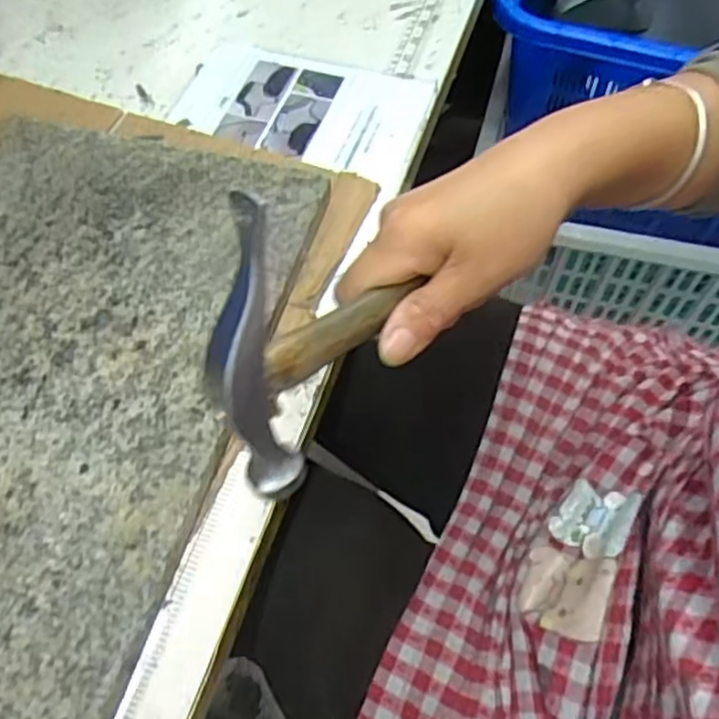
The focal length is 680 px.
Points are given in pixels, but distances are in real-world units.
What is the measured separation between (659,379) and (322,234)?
0.830 feet

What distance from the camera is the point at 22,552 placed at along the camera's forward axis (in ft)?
1.205

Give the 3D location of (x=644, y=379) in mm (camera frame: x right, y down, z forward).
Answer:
(194, 10, 504)

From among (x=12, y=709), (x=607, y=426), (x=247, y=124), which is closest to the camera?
(x=12, y=709)

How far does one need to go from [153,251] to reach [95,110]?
209mm

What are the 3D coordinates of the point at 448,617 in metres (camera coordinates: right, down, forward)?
(0.050, 0.151, 0.440)

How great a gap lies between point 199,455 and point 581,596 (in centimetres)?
22.4

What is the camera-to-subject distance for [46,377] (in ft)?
1.365

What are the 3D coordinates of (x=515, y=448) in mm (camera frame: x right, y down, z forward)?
(104, 57, 492)

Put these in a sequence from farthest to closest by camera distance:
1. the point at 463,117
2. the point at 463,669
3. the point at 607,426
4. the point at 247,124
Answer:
the point at 463,117 → the point at 247,124 → the point at 607,426 → the point at 463,669

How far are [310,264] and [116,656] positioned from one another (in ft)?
0.880

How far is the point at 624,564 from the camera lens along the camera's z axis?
393mm

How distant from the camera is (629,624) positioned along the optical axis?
371 mm

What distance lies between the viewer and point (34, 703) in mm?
336

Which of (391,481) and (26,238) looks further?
(391,481)

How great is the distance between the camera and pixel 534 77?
86.3cm

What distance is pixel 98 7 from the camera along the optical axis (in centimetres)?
63.8

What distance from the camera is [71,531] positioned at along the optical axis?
1.223 ft

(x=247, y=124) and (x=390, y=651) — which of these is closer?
(x=390, y=651)

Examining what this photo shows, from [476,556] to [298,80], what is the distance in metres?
0.411

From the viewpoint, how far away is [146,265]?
0.456m

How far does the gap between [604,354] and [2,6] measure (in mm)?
681
